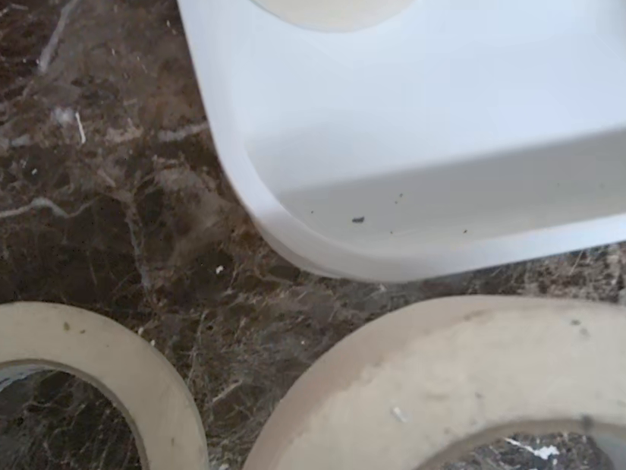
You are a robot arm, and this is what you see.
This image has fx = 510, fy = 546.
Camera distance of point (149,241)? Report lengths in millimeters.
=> 208
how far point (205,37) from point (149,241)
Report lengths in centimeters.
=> 8.6
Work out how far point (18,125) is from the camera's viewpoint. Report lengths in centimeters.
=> 21.1
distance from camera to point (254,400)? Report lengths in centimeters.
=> 19.9
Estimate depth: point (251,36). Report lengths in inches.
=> 9.3
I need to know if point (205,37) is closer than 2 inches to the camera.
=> Nope
